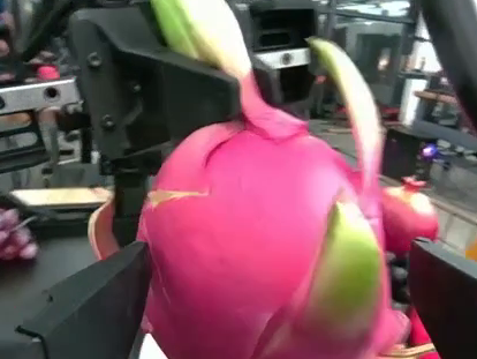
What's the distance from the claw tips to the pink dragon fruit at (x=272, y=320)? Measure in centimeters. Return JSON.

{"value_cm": 2.0}

